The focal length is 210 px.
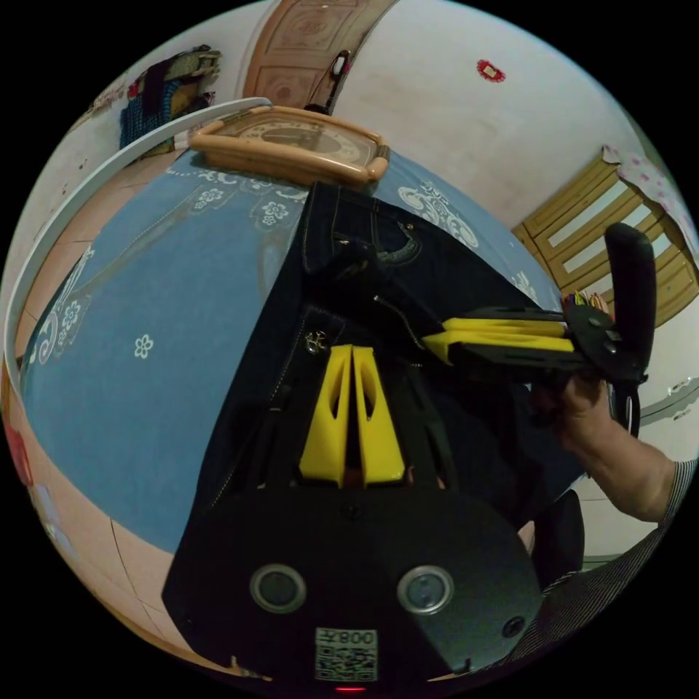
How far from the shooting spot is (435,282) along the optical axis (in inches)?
13.62

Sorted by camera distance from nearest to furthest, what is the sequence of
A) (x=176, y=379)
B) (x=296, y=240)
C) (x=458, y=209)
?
(x=176, y=379) < (x=296, y=240) < (x=458, y=209)

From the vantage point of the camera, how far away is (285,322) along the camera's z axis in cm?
23.3

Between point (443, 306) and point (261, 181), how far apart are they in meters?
0.432

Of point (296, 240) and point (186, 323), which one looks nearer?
point (186, 323)

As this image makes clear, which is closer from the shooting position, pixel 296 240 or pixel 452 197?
pixel 296 240

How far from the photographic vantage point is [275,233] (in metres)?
0.274

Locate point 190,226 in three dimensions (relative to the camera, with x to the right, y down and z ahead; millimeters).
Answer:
(-255, -206, 223)

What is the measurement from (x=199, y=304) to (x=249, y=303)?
0.065 meters

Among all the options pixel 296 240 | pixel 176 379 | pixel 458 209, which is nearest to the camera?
pixel 176 379

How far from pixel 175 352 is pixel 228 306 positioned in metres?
0.084

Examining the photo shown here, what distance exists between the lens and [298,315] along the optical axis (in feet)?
0.787

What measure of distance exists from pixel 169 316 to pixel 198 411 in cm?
12.3

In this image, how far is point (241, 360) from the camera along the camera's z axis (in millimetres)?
208

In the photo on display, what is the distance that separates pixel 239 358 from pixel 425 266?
343 mm

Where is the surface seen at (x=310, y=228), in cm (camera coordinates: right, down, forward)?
(-6.3, -19.3, 27.3)

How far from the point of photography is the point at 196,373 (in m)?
0.187

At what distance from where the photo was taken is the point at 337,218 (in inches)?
11.62

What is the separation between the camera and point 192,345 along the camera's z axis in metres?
0.192

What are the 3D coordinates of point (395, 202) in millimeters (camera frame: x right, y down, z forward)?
(108, -384, 423)

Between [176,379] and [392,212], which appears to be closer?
[176,379]

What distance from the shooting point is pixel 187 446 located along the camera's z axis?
16.2cm

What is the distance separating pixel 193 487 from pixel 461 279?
54.8 centimetres
